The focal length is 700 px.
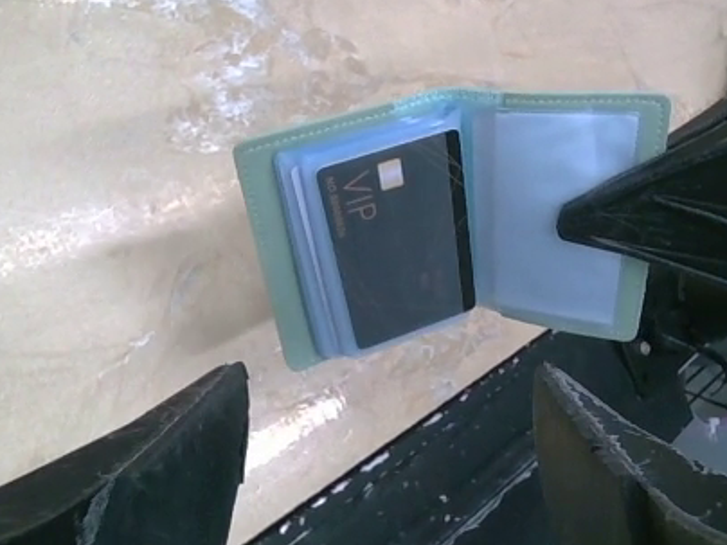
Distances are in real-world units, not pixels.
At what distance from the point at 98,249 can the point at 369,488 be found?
0.17 meters

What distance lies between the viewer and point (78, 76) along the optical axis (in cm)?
31.5

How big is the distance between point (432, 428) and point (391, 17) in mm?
240

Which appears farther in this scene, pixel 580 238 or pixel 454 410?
pixel 454 410

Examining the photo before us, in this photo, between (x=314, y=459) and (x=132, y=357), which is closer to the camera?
(x=132, y=357)

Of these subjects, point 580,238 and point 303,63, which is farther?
point 303,63

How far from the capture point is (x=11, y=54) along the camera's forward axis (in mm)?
302

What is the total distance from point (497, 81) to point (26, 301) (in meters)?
0.31

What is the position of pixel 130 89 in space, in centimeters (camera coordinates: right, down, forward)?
(-10.5, -8.3, 32.6)

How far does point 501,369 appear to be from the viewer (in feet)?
1.38

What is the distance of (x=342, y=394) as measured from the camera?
364 millimetres

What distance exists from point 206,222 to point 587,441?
264mm

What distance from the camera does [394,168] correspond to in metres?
0.25

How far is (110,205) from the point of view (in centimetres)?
31.5

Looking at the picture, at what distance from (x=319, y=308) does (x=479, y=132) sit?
3.45 inches

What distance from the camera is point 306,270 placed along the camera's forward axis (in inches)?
10.07

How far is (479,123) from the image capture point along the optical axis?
24.9 centimetres

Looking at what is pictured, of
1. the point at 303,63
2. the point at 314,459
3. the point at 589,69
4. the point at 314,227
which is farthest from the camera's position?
the point at 589,69

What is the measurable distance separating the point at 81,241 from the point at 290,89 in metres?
0.13

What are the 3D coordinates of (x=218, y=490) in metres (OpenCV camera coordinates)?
(-0.026, 0.039, 0.128)

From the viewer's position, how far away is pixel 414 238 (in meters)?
0.26

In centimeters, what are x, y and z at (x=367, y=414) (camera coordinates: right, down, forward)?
(0.3, 7.4, 37.0)

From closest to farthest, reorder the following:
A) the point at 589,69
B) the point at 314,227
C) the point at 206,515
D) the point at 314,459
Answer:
the point at 206,515, the point at 314,227, the point at 314,459, the point at 589,69
